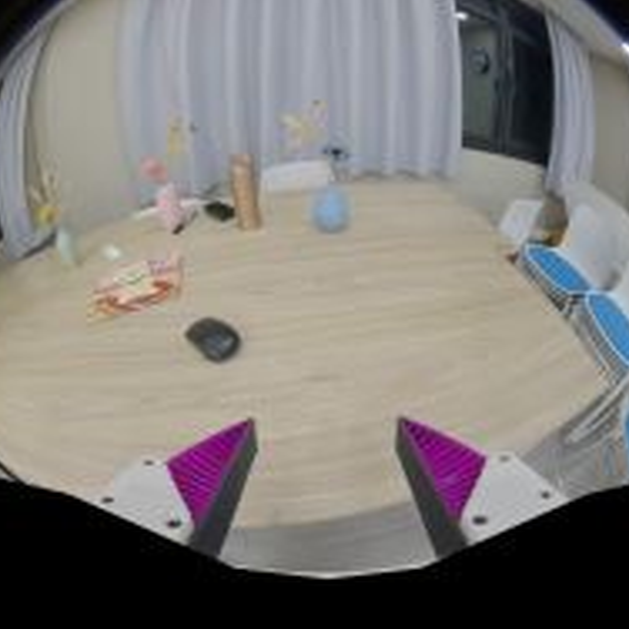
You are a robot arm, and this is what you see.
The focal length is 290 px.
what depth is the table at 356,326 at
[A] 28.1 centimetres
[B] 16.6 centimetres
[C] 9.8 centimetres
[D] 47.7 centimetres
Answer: [D]
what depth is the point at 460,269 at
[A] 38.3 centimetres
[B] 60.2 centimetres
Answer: [B]
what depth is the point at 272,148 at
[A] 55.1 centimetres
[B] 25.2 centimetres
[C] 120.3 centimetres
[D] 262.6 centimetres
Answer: [C]
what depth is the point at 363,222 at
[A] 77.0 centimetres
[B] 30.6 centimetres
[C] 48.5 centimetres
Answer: [A]
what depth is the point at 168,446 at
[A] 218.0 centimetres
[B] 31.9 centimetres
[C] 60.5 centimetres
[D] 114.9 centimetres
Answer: [B]
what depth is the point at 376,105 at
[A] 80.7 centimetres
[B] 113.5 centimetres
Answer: [B]
